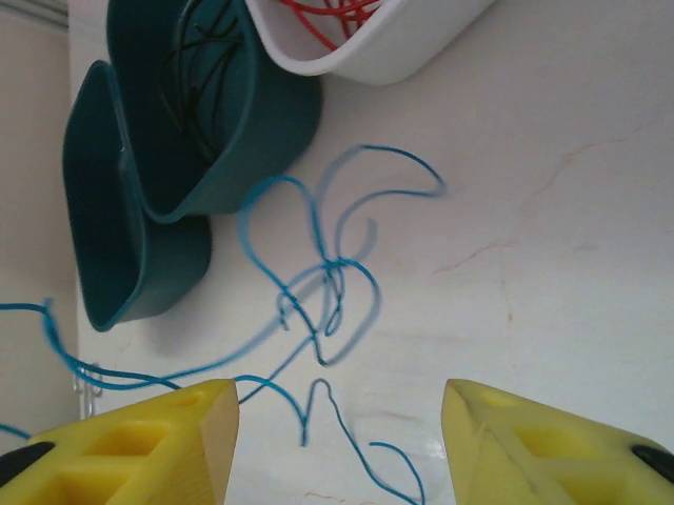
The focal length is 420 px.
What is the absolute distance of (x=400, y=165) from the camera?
235 mm

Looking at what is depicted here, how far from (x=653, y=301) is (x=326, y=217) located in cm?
17.8

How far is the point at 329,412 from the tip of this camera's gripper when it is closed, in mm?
194

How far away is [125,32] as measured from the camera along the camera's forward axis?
37.2cm

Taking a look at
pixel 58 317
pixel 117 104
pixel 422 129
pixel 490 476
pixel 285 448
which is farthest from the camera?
pixel 58 317

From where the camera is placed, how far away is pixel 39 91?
2.242 ft

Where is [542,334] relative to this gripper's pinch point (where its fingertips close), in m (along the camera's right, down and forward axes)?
(0.092, 0.003, 0.091)

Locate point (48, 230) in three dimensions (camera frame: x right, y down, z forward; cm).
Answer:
(-46.9, -3.6, 67.2)

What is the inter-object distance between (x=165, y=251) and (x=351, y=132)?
175 mm

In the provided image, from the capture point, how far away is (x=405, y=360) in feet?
0.77

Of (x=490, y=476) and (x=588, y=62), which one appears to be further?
(x=588, y=62)

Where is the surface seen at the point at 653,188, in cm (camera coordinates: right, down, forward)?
(12.2, -2.5, 15.7)

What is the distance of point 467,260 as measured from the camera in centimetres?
20.9

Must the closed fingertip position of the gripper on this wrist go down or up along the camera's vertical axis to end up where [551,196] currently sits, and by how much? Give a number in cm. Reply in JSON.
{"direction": "up", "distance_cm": 5.9}

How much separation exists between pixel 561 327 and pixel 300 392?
0.593 feet

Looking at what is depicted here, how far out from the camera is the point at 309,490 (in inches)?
11.31

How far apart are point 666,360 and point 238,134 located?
22.2 cm

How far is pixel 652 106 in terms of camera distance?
158mm

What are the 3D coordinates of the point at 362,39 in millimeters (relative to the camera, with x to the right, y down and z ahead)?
(12, -89, 172)

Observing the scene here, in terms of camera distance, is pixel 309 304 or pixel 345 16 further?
pixel 309 304

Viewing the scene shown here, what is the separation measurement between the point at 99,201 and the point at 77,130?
0.08 meters

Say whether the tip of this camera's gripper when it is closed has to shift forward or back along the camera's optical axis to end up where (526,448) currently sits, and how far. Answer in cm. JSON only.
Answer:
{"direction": "back", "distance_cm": 3.0}

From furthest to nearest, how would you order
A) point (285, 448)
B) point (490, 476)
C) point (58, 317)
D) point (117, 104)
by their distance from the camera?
point (58, 317)
point (117, 104)
point (285, 448)
point (490, 476)

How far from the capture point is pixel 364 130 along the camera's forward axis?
25.3 centimetres

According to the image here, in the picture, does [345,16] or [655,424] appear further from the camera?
[345,16]

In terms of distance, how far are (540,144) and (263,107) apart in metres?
0.14

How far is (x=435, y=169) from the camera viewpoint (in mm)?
220
